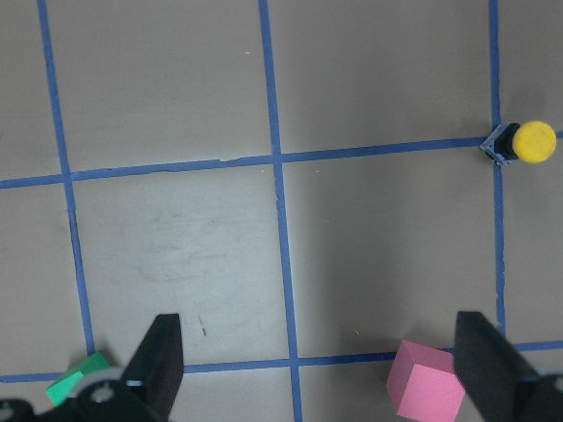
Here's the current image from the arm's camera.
Q: How far does the spot at 330,340 lie from the point of view of this shot? Give it in cm. Return JSON.
A: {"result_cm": 52.9}
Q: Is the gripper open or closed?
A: Open, fingers spread apart
Q: Estimate how far from the lens the spot at 115,12 is. Give it in cm. Return JSON.
A: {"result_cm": 48.8}
Q: Give me the range from the camera to the pink cube located at 426,384. Give it in cm. Return JSON.
A: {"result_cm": 46.8}
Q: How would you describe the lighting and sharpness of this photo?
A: The lighting is soft and fairly even, and the photo is reasonably sharp.
Q: how far away is the spot at 200,62 from the camera in this shot
Give it in cm. Return JSON.
A: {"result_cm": 49.2}
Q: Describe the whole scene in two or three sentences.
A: A gripper's two dark fingers reach in from the bottom of the view over a flat grey surface marked with a grid of blue lines. A pink block sits at the lower right and a green block at the lower left, partly hidden by the gripper. At the upper right, a yellow-topped object with a dark side stands near where two lines cross.
